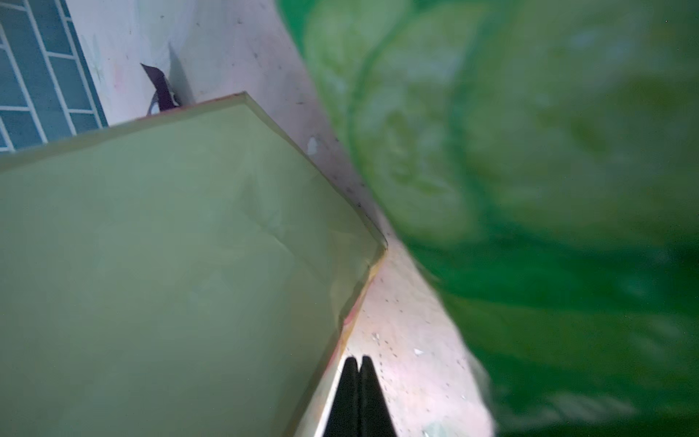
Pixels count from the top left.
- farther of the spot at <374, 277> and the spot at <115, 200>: the spot at <374, 277>
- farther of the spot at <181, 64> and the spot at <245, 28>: the spot at <181, 64>
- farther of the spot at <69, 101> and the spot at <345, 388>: the spot at <69, 101>
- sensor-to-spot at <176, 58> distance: 24.6 cm
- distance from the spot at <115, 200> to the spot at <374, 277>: 12.4 cm
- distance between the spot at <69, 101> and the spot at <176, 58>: 45.5 cm
